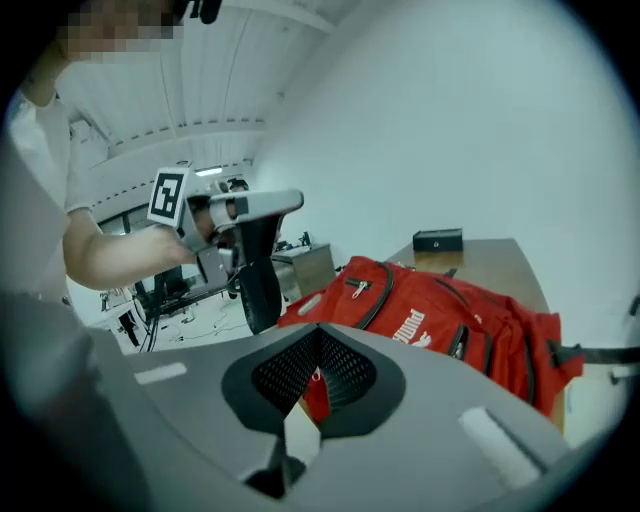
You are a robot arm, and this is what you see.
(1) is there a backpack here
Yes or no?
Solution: yes
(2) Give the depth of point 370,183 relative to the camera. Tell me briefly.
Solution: Maybe 1.033 m.
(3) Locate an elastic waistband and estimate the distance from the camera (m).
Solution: I can't answer that: there isn't an elastic waistband in the photo.
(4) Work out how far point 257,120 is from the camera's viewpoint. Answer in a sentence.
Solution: Its depth is about 1.942 m.
